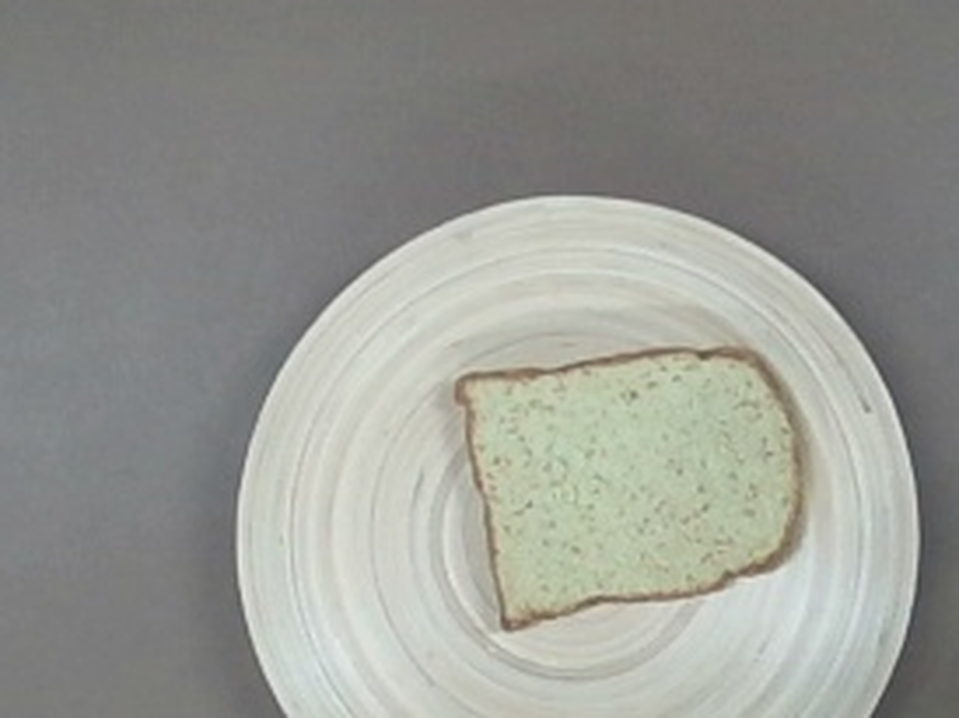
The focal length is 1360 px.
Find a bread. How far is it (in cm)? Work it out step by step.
Location: (635, 474)
Edges: (483, 503), (799, 444)
Apparent size = sqrt((799 - 483)**2 + (503 - 444)**2) = 321 px
Actual size ~ 14.3 cm
Depth = focal length * actual size / apparent size = 1360 * 14.3 / 321 = 60.6 cm
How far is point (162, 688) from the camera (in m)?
0.649
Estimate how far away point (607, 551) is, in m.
0.611
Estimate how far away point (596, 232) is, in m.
0.603
